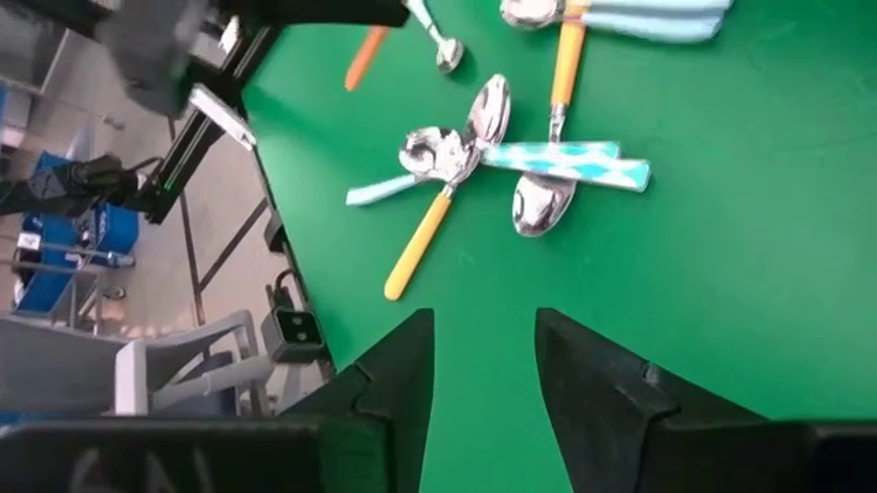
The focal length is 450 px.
1. Operator check: the spoon at 430,149 left or right of TCP?
left
2. Am I to the right of the teal-and-white diamond handle at 583,162, meaning I should slide left? Write 1 for yes and 0 for no.
0
3. Compared with the jaws, is the orange handle at 361,62 on the left or the right?
left
